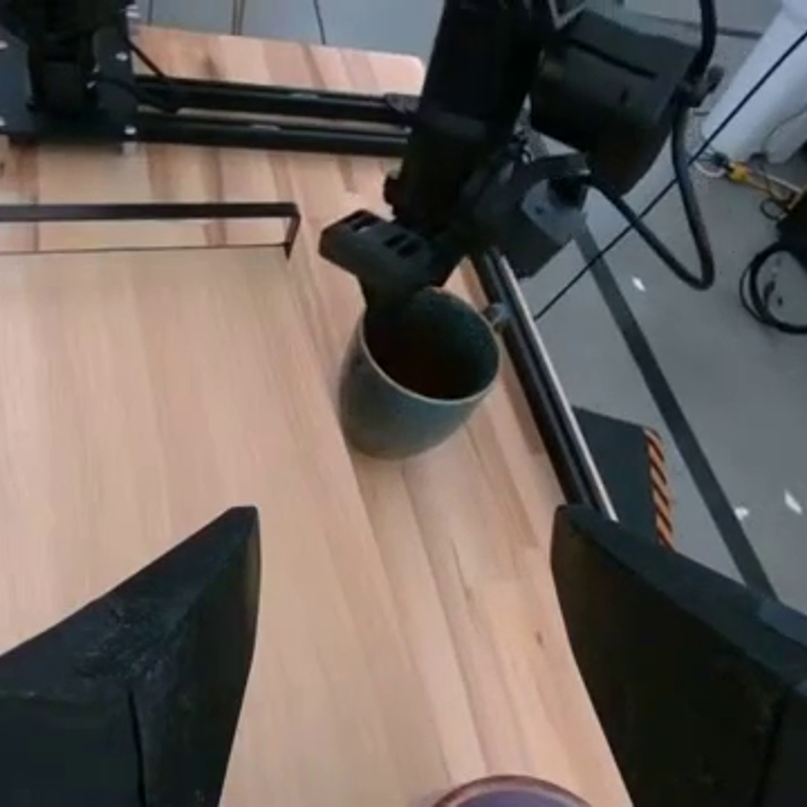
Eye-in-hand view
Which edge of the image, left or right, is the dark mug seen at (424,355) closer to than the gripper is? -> Right
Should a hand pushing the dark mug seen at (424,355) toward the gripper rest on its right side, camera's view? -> Yes
